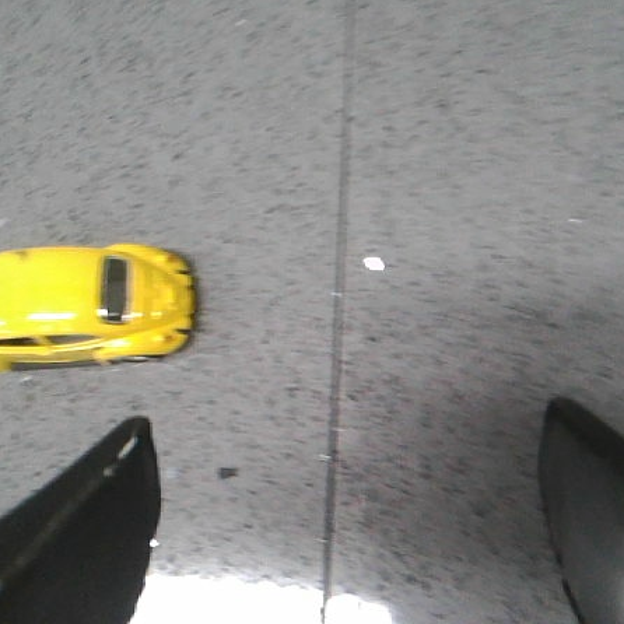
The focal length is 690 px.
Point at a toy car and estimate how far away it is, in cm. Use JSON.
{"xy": [46, 305], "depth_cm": 25.7}
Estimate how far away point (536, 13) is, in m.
0.319
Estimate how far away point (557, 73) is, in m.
0.308
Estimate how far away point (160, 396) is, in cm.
28.0
